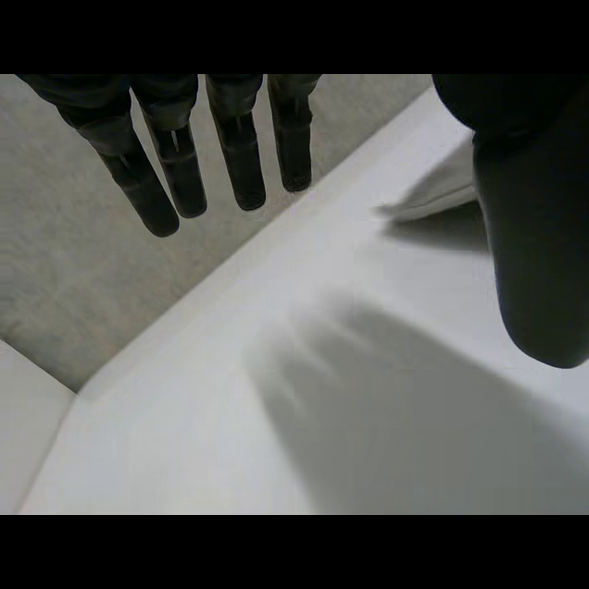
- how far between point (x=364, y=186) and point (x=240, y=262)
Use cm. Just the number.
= 21.2
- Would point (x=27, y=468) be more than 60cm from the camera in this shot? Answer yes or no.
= No.
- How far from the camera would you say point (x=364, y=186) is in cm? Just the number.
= 46.5
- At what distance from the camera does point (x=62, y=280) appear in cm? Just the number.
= 55.4
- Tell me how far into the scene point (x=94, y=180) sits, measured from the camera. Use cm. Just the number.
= 53.4
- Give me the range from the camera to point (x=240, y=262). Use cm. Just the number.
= 55.3
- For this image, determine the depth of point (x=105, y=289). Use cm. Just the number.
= 57.6
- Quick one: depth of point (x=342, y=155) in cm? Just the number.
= 63.9
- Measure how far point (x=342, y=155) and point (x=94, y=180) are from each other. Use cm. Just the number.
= 40.2
